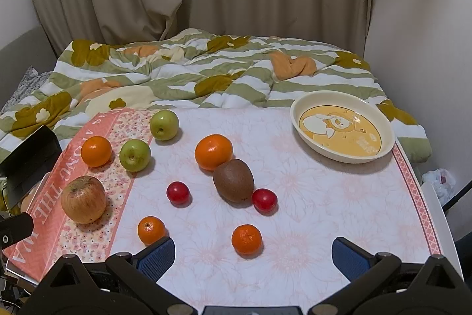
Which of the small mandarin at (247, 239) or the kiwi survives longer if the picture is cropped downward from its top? the small mandarin
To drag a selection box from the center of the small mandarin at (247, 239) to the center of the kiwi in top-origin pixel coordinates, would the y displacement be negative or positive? negative
